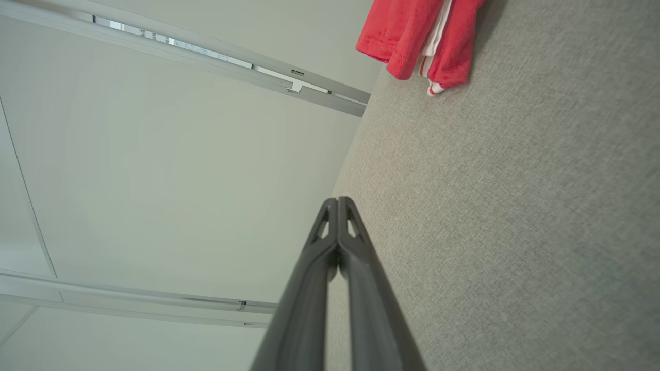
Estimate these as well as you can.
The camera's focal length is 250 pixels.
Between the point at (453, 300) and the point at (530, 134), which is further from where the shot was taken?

the point at (453, 300)

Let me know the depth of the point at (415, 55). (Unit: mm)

roughly 216 millimeters

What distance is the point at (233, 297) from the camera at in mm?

roughly 1164 millimeters

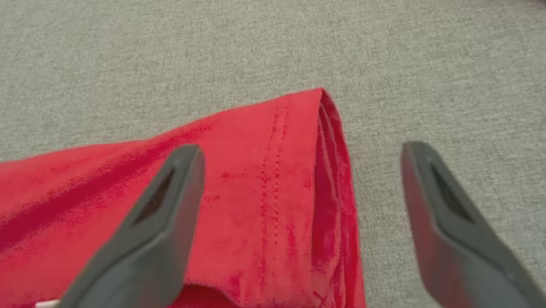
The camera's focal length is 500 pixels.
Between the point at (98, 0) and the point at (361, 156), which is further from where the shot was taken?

the point at (98, 0)

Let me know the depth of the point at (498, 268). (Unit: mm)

roughly 77 millimeters

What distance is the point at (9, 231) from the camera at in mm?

roughly 190 millimeters

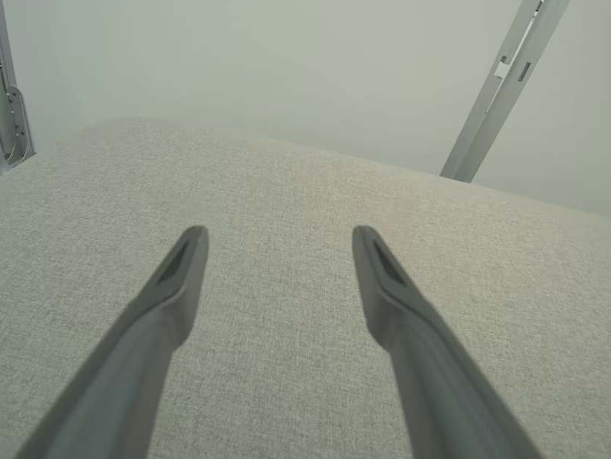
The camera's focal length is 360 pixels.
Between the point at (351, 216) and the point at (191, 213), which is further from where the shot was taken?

the point at (351, 216)

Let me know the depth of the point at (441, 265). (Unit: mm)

roughly 316 millimeters

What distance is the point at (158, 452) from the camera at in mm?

roughly 167 millimeters

